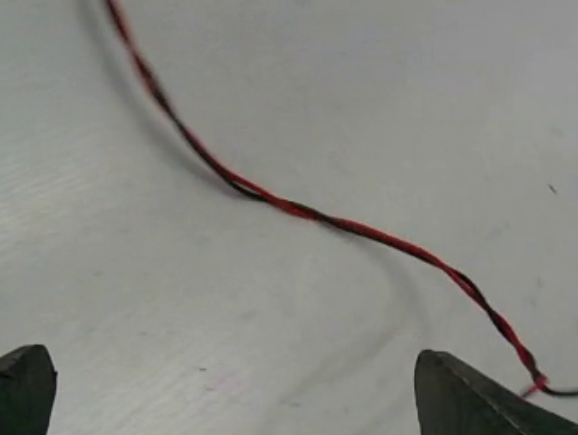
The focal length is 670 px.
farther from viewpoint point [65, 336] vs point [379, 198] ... point [379, 198]
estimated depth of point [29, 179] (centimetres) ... 29.0
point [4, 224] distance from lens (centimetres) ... 28.0
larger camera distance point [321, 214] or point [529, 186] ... point [529, 186]
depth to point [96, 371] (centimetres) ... 28.8
